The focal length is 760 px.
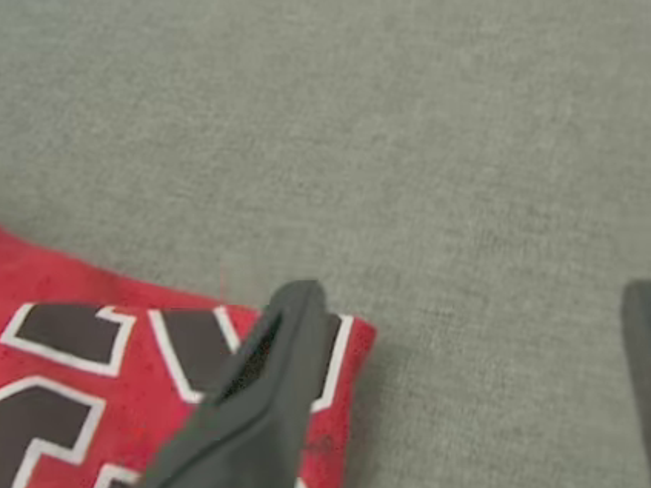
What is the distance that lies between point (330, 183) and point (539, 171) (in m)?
0.07

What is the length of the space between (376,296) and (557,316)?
0.180 feet

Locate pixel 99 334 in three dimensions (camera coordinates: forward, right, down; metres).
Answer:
(0.199, -0.055, 0.023)

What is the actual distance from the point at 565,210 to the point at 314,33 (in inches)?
5.27

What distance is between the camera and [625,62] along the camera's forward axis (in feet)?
0.86

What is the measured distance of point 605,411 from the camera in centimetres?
19.2

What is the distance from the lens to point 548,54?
27.3 cm

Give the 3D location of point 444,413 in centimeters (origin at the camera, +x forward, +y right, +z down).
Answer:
(20.4, 3.2, 4.6)

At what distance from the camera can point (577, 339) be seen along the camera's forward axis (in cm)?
20.5

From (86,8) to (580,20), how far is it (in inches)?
8.41

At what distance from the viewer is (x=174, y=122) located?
0.970 ft

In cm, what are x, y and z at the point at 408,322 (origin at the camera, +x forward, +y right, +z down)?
(22.2, 2.5, 2.3)

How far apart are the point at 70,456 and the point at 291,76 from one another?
0.16 metres

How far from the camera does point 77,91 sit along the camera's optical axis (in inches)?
12.59

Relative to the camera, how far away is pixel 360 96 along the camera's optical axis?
0.28 m

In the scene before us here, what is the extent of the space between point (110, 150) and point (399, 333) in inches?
5.40

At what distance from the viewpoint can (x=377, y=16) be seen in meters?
0.31

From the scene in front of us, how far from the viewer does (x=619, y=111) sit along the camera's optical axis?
248 mm
